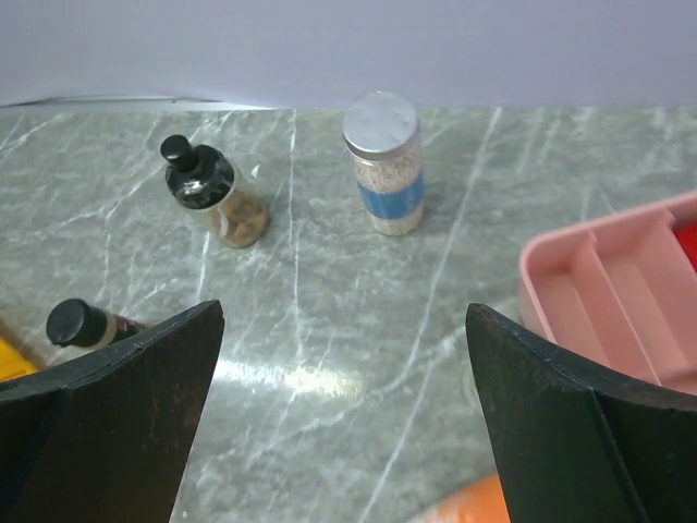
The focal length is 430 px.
Can you tell if the spot at pixel (153, 222) is more than 8.8 in away from the camera? Return a boolean.
Answer: True
What is the distance between the camera and the spot at pixel (246, 185) (inches)?
Answer: 17.0
If I'm looking through this camera, how far away is the spot at pixel (579, 230) (inches)?
Answer: 12.9
Give me the range from the camera to the spot at pixel (557, 224). Use inches.
Answer: 16.4
which of the spot at pixel (615, 165) and the spot at pixel (71, 397) does the camera see from farther away
Answer: spot at pixel (615, 165)
